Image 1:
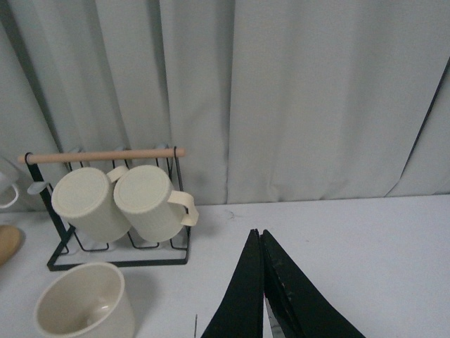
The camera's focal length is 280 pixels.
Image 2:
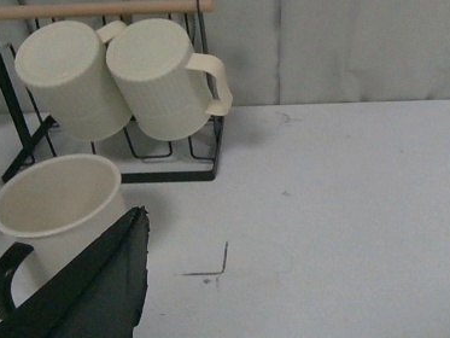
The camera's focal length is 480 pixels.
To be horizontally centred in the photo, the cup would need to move right.
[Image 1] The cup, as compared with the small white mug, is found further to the right in the image.
